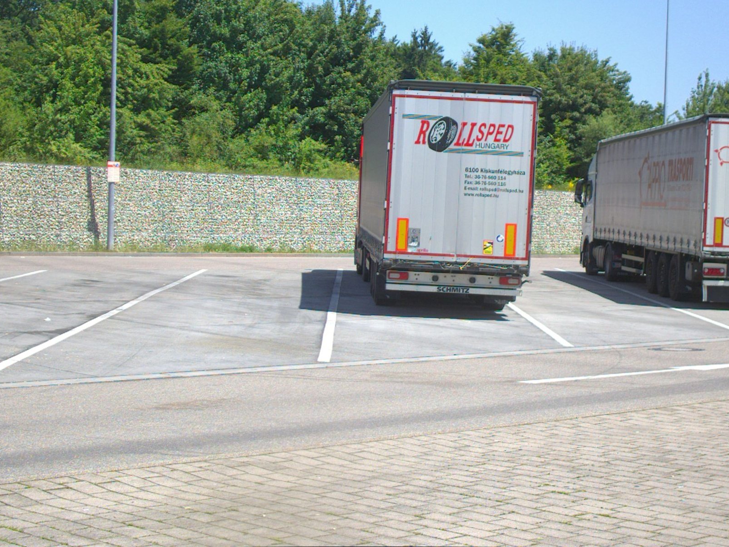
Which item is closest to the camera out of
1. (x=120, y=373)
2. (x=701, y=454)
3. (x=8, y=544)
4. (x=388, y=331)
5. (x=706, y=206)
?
(x=8, y=544)

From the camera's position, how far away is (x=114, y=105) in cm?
5189

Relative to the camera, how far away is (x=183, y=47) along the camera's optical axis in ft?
185

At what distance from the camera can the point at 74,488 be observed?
819 centimetres

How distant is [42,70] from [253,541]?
47.1 metres

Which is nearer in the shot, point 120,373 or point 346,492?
point 346,492

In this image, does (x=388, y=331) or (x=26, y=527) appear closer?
(x=26, y=527)

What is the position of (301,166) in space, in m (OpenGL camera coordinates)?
(-2.30, 3.90, -57.37)

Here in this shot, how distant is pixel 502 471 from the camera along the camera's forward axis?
9382mm

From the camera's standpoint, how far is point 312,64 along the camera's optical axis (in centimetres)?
5806

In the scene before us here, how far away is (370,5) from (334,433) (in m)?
51.4

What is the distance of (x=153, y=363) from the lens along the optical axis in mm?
18158

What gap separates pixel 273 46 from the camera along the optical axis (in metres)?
57.5

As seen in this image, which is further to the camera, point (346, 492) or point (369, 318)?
point (369, 318)

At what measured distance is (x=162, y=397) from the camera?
14562 mm

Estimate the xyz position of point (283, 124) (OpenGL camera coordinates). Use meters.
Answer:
(-2.99, 5.42, -57.33)

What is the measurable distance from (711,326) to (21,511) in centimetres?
2132

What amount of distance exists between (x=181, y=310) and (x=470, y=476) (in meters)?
17.1

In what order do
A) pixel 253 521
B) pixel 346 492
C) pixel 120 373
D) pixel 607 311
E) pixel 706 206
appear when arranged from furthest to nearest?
1. pixel 706 206
2. pixel 607 311
3. pixel 120 373
4. pixel 346 492
5. pixel 253 521

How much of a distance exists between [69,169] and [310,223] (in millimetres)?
9903

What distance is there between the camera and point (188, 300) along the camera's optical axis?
28.1 metres

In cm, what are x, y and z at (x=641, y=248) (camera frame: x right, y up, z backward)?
(735, 67, -4148)

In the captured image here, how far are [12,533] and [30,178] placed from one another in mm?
40505
